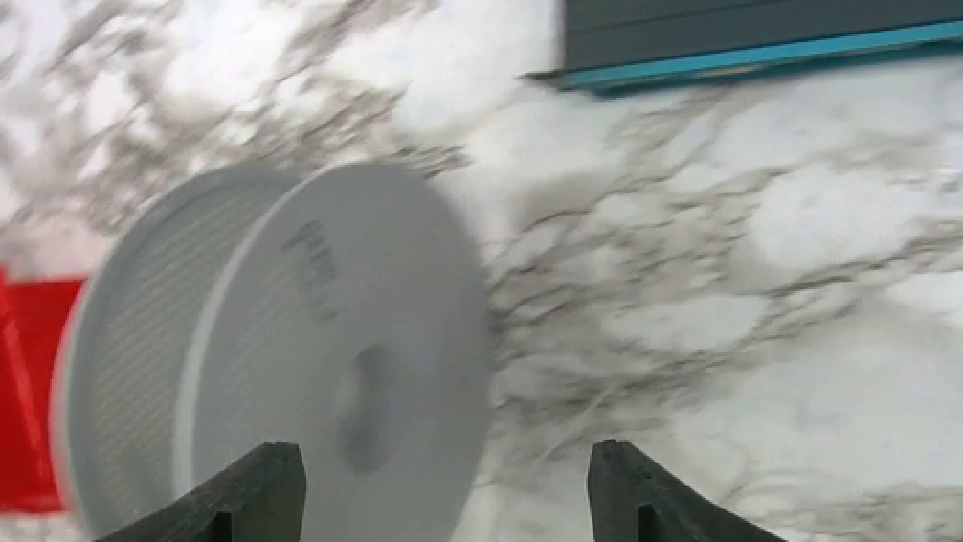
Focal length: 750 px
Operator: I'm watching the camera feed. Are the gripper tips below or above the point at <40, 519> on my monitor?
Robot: above
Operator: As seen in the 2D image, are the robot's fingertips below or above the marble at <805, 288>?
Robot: below
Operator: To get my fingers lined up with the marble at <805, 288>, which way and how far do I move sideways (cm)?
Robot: right: 14.8
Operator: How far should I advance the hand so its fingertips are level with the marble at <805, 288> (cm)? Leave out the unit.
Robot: 14.8
